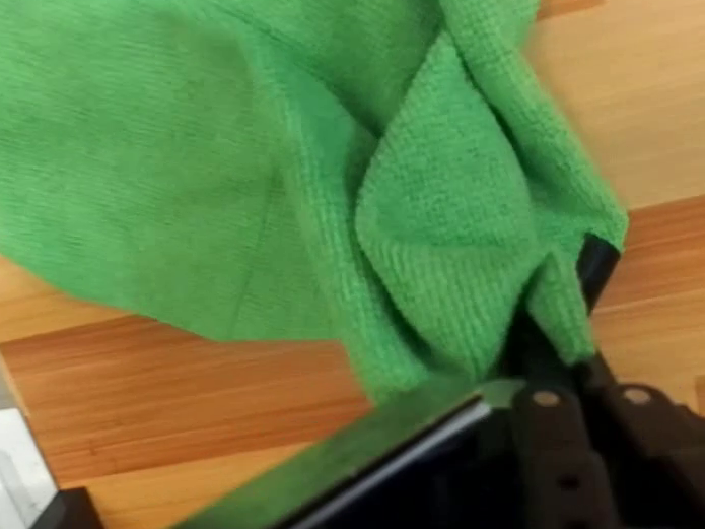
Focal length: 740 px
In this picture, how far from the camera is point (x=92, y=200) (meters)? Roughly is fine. ~0.22 meters
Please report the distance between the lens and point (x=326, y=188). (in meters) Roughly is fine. ~0.18 meters
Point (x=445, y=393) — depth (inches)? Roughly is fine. ~5 inches
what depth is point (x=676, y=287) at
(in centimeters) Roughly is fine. ~22 centimeters
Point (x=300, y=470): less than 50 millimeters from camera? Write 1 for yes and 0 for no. 0
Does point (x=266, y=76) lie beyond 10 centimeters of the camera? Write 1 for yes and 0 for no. 1
